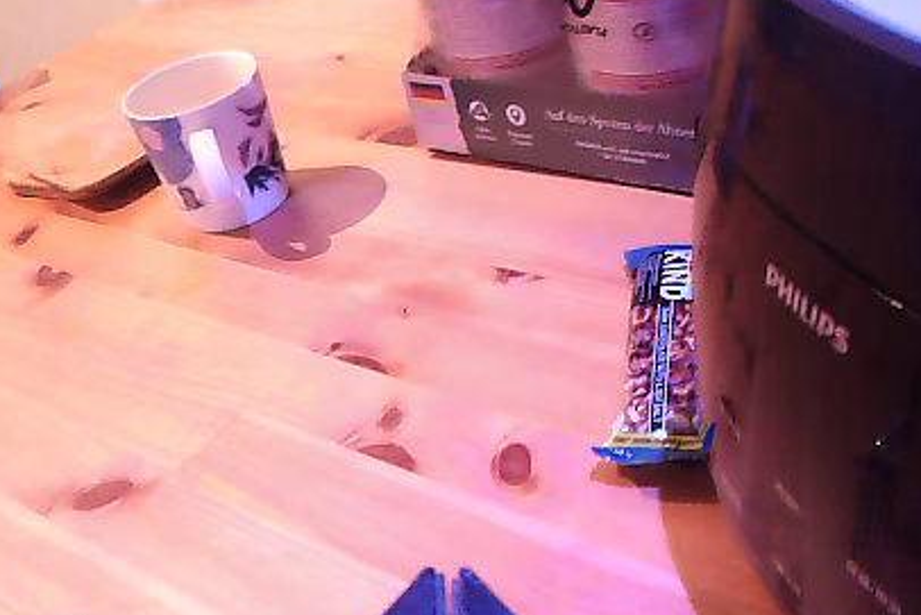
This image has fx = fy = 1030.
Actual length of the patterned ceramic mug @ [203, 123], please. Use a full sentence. The physical length of the patterned ceramic mug @ [203, 123] comes to roughly 11.1 cm.
